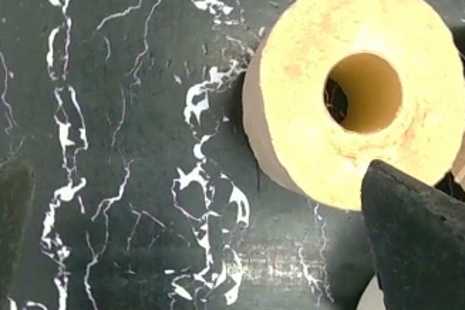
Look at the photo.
Input: how far r the fingers from the tan roll located at x=360, y=31
Measure in millimeters. Roughly is fine. Leave out the unit.
Output: 158
